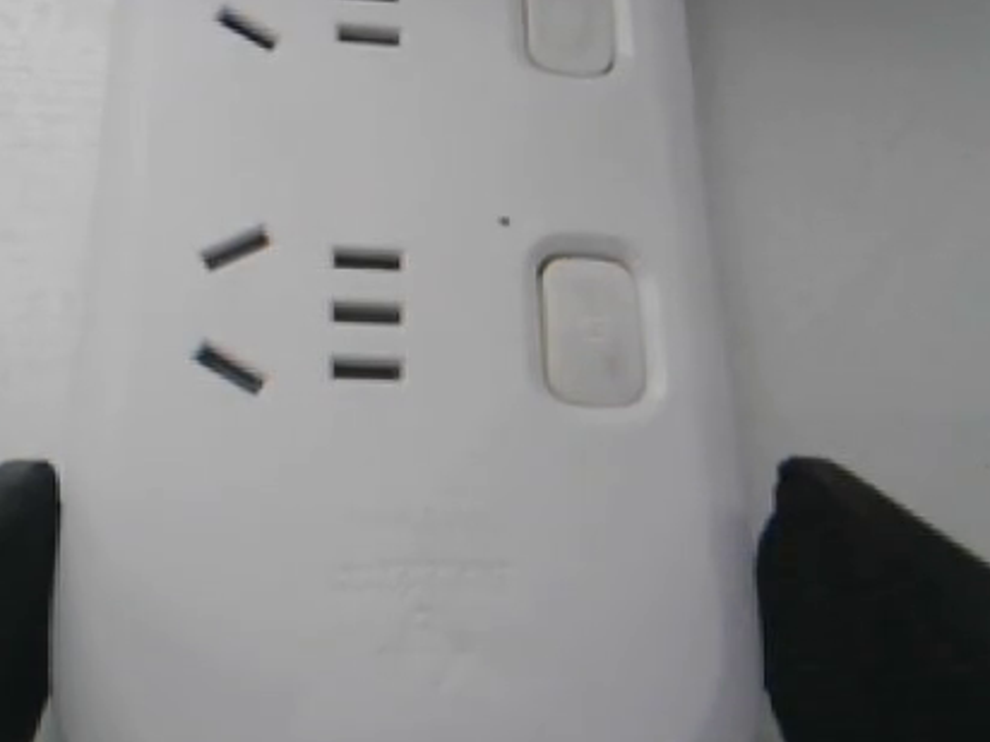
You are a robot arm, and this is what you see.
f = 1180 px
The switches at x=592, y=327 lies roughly 0.03 metres from the fingertips.
